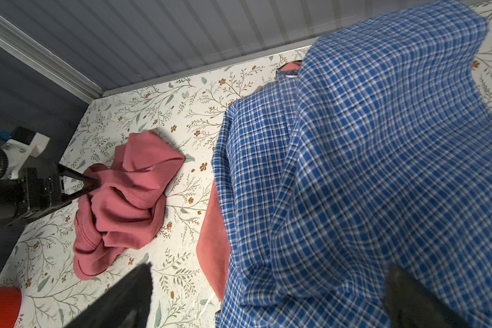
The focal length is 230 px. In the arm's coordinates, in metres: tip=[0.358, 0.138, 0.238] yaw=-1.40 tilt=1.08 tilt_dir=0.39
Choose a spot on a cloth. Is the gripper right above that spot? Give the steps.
Cloth: pixel (120, 214)
Going straight down, the gripper lands at: (292, 283)
Offset right in the image ≈ -0.349 m
Offset up in the image ≈ 0.116 m
Image right, in the arm's axes = (cos(yaw), sin(yaw)) = (cos(-1.40), sin(-1.40)) = (0.170, -0.985)
Image up, in the arm's axes = (-sin(yaw), cos(yaw)) = (0.985, 0.170)
Move = offset right × image right + offset up × image up = -0.349 × (0.170, -0.985) + 0.116 × (0.985, 0.170) = (0.055, 0.363) m
New position = tip + move = (0.358, 0.138) + (0.055, 0.363) = (0.413, 0.501) m
Length of the move = √(0.055² + 0.363²) = 0.367 m
Lined up (within 0.02 m)? 0.367 ≥ 0.02, so no
